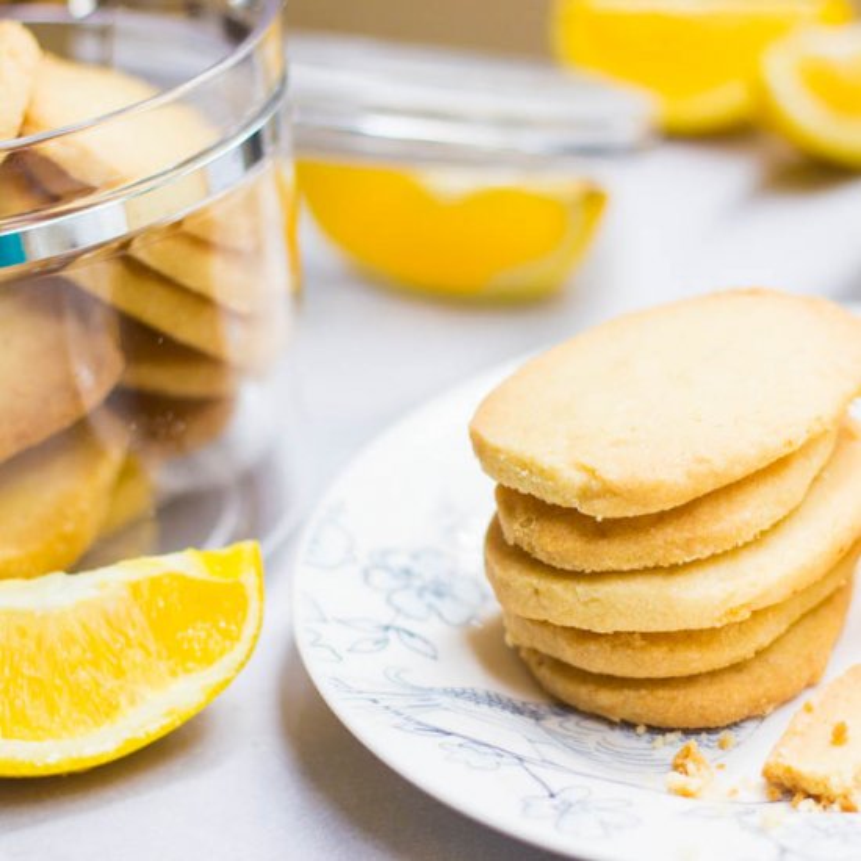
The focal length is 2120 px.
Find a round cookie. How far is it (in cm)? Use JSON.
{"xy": [662, 528], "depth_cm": 33.8}
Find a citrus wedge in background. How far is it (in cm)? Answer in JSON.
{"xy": [454, 227], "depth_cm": 51.7}
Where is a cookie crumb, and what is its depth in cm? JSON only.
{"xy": [689, 772], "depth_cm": 34.2}
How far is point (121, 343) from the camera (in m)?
0.386
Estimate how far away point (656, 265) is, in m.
0.549
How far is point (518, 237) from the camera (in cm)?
51.5
